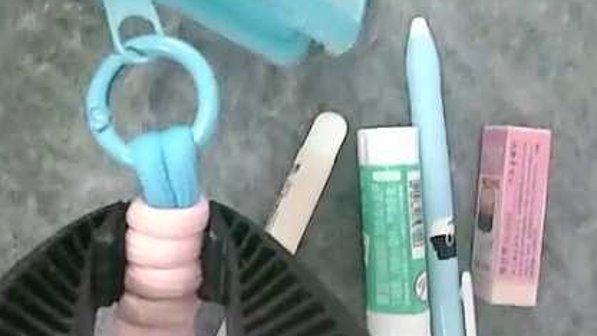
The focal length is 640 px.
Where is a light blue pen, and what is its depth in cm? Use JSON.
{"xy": [438, 224], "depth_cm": 21.9}
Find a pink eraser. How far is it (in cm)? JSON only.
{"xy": [513, 216], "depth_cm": 22.0}
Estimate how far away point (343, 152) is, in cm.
22.7
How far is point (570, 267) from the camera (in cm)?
23.3
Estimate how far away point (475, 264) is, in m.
0.227
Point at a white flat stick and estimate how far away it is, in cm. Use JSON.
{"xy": [302, 181], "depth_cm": 21.9}
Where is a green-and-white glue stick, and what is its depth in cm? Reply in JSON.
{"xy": [395, 237], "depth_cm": 21.1}
